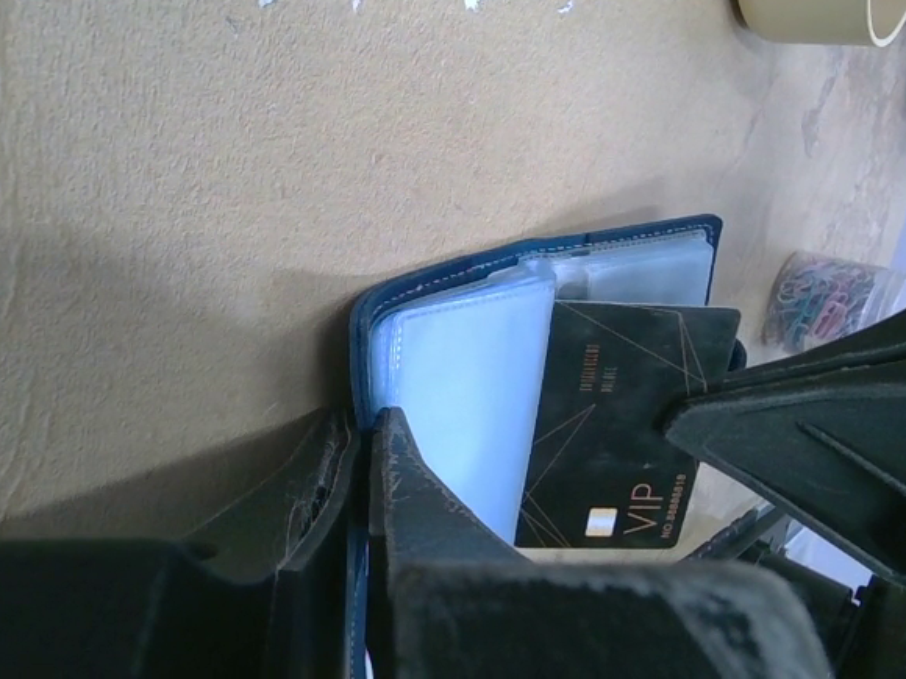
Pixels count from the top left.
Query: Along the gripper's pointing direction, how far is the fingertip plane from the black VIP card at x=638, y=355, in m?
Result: 0.037 metres
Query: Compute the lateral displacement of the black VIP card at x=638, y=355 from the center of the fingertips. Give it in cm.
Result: 7.4 centimetres right
